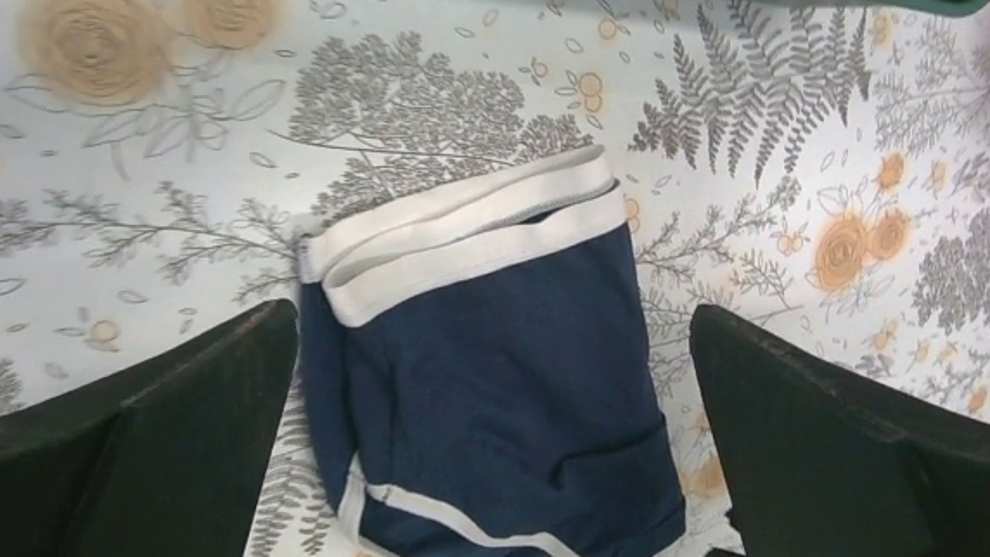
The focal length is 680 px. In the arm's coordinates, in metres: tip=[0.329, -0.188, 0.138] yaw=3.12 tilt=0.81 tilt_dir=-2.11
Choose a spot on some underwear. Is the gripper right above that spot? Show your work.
Underwear: pixel (490, 443)
Spot straight below the gripper: (354, 233)
Offset right in the image ≈ 0.051 m
Offset up in the image ≈ -0.091 m
Image right, in the arm's axes = (cos(yaw), sin(yaw)) = (cos(3.12), sin(3.12)) = (-1.000, 0.022)
Image up, in the arm's axes = (-sin(yaw), cos(yaw)) = (-0.022, -1.000)
Move = offset right · image right + offset up · image up = 0.051 · (-1.000, 0.022) + (-0.091) · (-0.022, -1.000) = (-0.049, 0.092) m
Target = tip + move = (0.329, -0.188) + (-0.049, 0.092) = (0.280, -0.096) m
Length of the move = √((-0.049)² + 0.092²) = 0.104 m
Lined up (within 0.02 m)? 0.104 ≥ 0.02, so no
